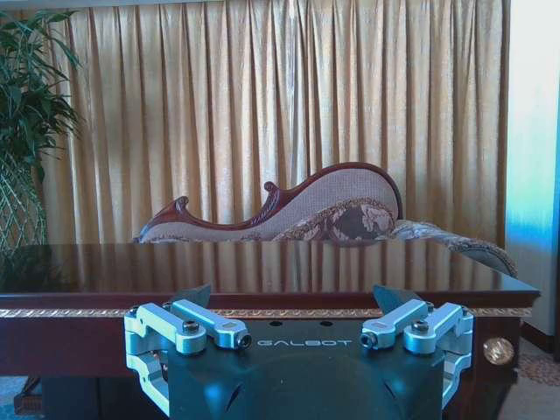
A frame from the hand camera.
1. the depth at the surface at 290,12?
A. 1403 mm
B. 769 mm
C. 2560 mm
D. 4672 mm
C
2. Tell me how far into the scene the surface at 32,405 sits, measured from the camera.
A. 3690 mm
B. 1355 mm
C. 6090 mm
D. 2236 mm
B
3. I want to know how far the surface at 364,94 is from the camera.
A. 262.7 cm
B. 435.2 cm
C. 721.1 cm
A
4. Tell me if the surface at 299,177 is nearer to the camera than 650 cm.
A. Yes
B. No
A
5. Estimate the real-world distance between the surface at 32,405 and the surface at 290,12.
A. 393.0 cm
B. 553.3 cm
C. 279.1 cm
C
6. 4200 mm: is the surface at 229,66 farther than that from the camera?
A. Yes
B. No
B
